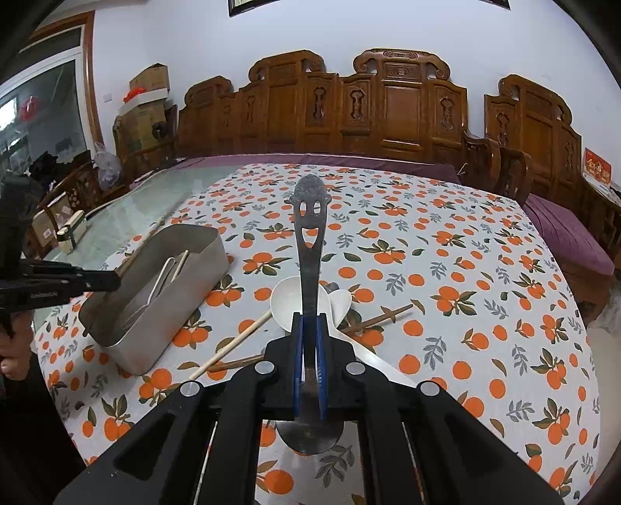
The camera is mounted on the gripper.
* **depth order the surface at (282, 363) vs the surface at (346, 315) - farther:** the surface at (346, 315)
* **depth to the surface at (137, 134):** 136.5 centimetres
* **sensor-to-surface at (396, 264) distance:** 30.0 centimetres
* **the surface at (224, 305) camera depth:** 26.4 centimetres
